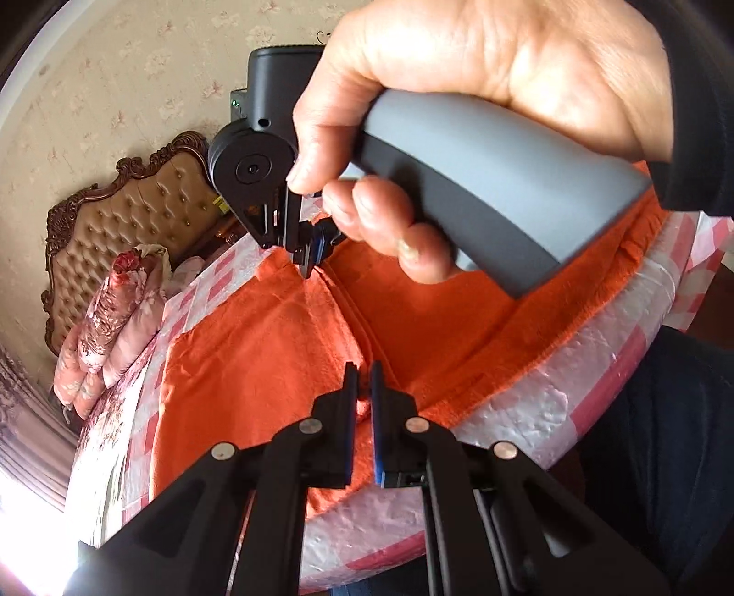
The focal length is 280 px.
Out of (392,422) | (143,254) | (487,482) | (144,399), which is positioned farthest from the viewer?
(143,254)

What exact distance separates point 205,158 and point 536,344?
1.598 metres

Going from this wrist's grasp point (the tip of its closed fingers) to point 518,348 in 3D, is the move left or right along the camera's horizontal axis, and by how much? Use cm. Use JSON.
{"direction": "right", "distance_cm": 6.8}

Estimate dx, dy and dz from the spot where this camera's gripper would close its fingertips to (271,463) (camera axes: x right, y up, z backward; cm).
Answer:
(-2.4, -0.6, 6.9)

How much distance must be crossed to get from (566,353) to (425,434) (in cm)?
7.6

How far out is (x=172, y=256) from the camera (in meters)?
1.339

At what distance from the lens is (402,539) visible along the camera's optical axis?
0.082 meters

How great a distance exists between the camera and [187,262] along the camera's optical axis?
1.310 meters

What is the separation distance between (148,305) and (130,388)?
36.9cm

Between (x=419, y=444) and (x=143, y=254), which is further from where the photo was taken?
(x=143, y=254)

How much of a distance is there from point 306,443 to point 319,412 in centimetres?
1.6

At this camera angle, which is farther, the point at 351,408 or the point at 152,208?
the point at 152,208

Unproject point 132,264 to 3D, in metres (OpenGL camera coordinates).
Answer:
(-1.034, 0.174, -0.937)

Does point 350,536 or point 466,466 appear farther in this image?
point 350,536

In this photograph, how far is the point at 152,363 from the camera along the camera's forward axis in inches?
15.11

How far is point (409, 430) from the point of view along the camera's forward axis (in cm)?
7.7

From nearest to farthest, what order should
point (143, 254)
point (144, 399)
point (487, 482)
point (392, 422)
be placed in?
point (487, 482)
point (392, 422)
point (144, 399)
point (143, 254)

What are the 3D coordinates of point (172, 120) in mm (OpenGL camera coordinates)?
(-1058, 1002, -1033)

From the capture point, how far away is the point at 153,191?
1132 mm

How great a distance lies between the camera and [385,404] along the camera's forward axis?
0.304 feet

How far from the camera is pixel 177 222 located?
1.268m

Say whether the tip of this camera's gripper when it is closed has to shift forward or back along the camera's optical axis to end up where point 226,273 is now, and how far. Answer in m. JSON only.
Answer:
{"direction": "forward", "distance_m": 0.302}

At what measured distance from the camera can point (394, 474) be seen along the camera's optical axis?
0.066m

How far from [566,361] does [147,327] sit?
1.348 meters

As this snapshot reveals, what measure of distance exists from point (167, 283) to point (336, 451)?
4.717ft

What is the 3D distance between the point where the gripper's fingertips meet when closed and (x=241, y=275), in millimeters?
322

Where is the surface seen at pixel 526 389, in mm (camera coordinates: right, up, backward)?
(67, -36, -101)
